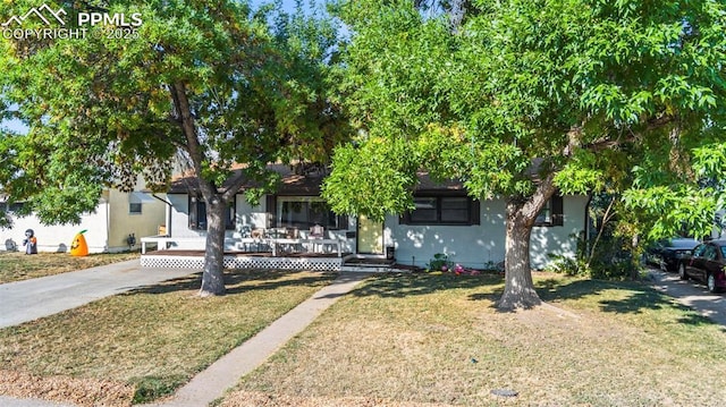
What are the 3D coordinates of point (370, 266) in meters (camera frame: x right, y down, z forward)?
(0.24, 2.05, 15.83)

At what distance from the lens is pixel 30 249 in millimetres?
20891

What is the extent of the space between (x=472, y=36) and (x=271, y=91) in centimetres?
422

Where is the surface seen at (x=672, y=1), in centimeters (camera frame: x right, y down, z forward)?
(357, -233, 566)

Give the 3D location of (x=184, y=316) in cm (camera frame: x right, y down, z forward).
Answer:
(-349, 221, 957)

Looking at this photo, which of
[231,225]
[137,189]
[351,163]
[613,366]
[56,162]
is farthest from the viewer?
[137,189]

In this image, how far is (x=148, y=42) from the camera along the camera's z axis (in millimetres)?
8656

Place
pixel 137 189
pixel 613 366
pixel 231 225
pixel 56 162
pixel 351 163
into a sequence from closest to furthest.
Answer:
pixel 613 366 → pixel 351 163 → pixel 56 162 → pixel 231 225 → pixel 137 189

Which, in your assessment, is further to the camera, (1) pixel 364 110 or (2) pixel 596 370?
(1) pixel 364 110

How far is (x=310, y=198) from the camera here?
17.7 metres

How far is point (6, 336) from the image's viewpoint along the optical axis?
321 inches

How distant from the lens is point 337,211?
27.7 ft

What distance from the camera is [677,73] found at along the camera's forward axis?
5.81 metres

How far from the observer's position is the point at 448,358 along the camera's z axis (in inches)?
269

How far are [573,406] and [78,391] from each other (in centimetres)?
555

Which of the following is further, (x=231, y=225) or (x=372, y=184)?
(x=231, y=225)

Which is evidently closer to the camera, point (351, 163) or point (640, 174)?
point (640, 174)

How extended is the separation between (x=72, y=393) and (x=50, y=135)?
605 centimetres

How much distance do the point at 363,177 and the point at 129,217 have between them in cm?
1911

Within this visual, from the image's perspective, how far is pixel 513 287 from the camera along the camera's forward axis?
993cm

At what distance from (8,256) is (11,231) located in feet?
11.4

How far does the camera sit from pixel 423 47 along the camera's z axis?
8328 millimetres

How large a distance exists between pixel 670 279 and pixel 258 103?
14.0m
